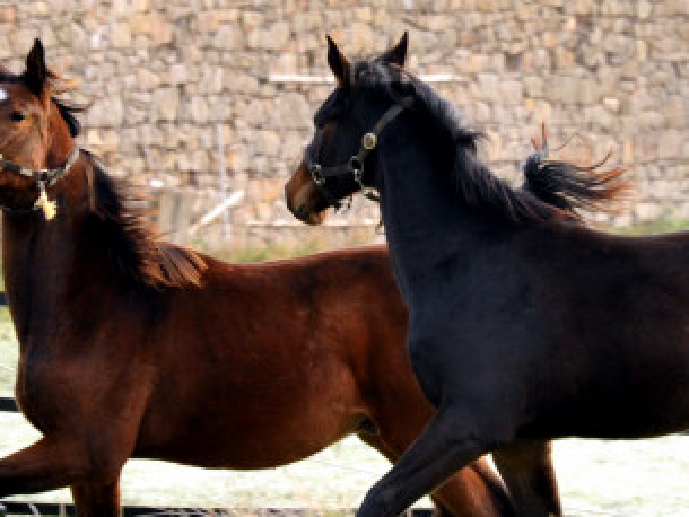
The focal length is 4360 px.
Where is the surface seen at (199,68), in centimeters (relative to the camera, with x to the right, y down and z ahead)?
(-143, -188, 4328)

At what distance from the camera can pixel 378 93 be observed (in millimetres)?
13736

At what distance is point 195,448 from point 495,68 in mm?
32319

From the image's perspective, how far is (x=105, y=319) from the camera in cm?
1447

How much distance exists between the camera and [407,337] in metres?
13.6

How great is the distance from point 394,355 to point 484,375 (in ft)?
7.11

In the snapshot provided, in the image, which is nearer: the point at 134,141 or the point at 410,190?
the point at 410,190

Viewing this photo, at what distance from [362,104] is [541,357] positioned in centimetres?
134

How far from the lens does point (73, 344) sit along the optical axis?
14.3 meters

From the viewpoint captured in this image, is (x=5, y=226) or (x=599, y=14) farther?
(x=599, y=14)

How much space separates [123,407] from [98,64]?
1105 inches

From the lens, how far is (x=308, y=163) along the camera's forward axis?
1385cm

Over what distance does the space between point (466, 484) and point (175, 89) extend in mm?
28408

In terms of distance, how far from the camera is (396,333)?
586 inches

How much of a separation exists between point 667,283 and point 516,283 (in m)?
0.48

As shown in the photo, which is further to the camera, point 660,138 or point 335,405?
point 660,138

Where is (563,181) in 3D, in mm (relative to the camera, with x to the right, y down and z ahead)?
(692, -243, 13769)

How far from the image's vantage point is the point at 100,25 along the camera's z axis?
42.2m

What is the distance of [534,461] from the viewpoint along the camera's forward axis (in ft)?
43.5

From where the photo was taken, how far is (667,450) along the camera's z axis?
27.8 m

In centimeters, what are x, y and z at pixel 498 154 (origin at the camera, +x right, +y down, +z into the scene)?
(163, -110, 4613)
